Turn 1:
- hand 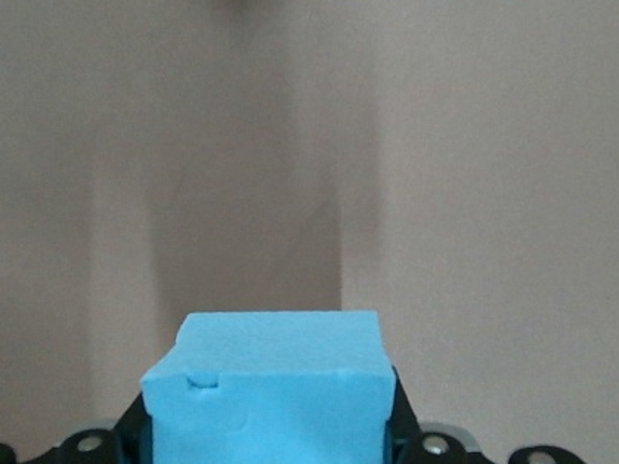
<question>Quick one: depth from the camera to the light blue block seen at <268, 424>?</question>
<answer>5.2 inches</answer>
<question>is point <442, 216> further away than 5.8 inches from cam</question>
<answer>yes</answer>
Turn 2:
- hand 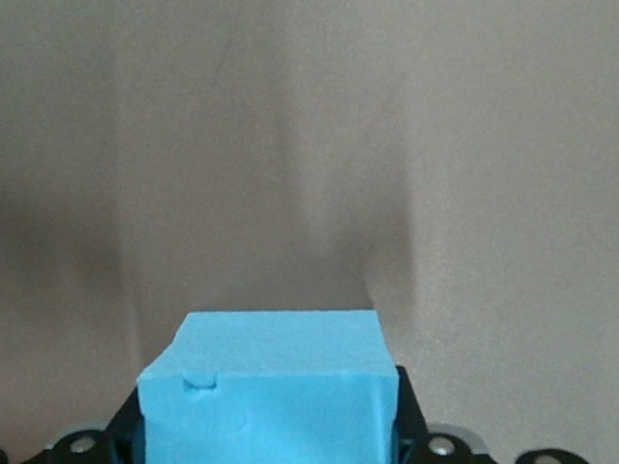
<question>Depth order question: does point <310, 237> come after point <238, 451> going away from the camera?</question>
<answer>yes</answer>
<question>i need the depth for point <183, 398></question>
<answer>5.0 inches</answer>
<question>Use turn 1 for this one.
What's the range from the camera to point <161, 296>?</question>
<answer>8.8 inches</answer>
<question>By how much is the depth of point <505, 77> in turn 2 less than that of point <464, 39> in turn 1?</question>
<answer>1.6 inches</answer>
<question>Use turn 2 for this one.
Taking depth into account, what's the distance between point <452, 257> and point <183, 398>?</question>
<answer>3.7 inches</answer>
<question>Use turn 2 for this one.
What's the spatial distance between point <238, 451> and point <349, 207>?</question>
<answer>3.1 inches</answer>
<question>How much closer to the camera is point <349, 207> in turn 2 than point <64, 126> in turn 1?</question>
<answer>1.5 inches</answer>
